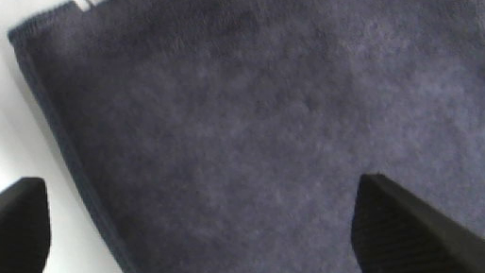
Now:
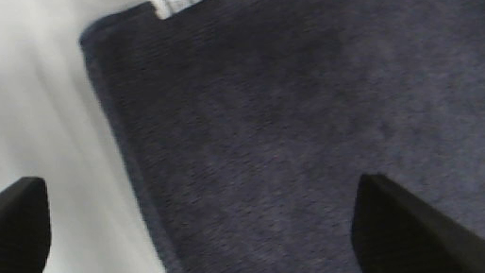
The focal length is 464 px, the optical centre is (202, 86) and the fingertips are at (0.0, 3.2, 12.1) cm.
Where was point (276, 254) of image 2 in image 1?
[216, 229]
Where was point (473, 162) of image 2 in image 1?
[400, 130]
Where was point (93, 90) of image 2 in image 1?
[28, 82]
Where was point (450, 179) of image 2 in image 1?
[379, 147]
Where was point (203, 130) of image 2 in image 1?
[136, 115]
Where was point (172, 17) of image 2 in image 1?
[92, 8]
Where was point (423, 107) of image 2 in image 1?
[344, 79]
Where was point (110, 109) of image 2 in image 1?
[46, 101]
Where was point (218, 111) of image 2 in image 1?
[149, 95]
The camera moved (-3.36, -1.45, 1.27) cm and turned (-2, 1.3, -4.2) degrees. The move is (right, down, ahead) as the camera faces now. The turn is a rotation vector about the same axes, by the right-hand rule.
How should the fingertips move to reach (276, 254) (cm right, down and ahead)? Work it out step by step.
In image 1: (216, 229)
Lens distortion: small
Without the rotation = (216, 229) rotated by (2, -1.3, 4.2) degrees = (196, 212)
Parallax in x = 196 - 276 = -80 px
Pixels from centre = 196 - 202 = -6 px
Depth = (focal length * move right - pixels from centre * move ahead) / parallax = (464 * (-3.36) - (-6) * 1.27) / (-80) = (-1559.04 - (-7.62)) / (-80) = -1551.42 / (-80) = 19.4 cm
Right of the camera = (x - centre x) * depth / focal length = (276 - 202) * 19.4 / 464 = 3.1 cm
Down from the camera = (y - centre y) * depth / focal length = (254 - 86) * 19.4 / 464 = 7.0 cm
From the fingertips = (right, down, depth) - fingertips = (3.1, 7.0, 19.4) - (0.0, 3.2, 12.1) = (3.1, 3.8, 7.3) cm
Between the fingers? no
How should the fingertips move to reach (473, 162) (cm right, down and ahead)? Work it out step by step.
In image 1: (400, 130)
Lens distortion: small
Without the rotation = (400, 130) rotated by (2, -1.3, 4.2) degrees = (384, 127)
Parallax in x = 384 - 473 = -89 px
Pixels from centre = 384 - 202 = 182 px
Depth = (focal length * move right - pixels from centre * move ahead) / parallax = (464 * (-3.36) - 182 * 1.27) / (-89) = (-1559.04 - 231.14) / (-89) = -1790.18 / (-89) = 20.1 cm
Right of the camera ~ 11.6 cm
Down from the camera ~ 3.2 cm
From the fingertips = (right, down, depth) - fingertips = (11.6, 3.2, 20.1) - (0.0, 3.2, 12.1) = (11.6, 0.0, 8.0) cm
Between the fingers? no
